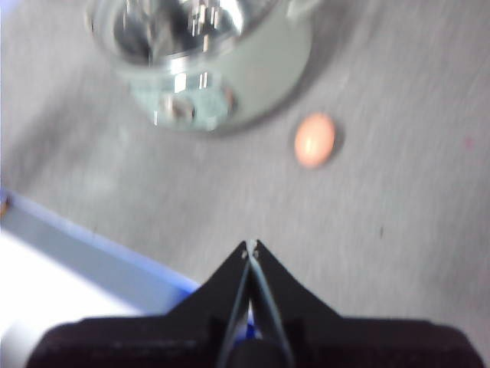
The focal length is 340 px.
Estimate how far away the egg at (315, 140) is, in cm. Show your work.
True size ~ 4.4 cm
Opposite edges: (294, 137), (334, 143)
Apparent size = sqrt((334 - 294)**2 + (143 - 137)**2) = 40 px
Distance = focal length * true size / apparent size = 340 * 4.4 / 40 = 37.4 cm
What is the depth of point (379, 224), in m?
0.35
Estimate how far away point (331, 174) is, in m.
0.39
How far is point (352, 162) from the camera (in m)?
0.39
